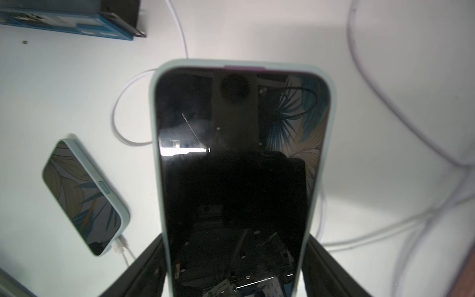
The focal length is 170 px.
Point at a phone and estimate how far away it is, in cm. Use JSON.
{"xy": [96, 212], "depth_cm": 21.3}
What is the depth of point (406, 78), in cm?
13.8
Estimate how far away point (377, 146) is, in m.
0.14
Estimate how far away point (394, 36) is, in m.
0.14
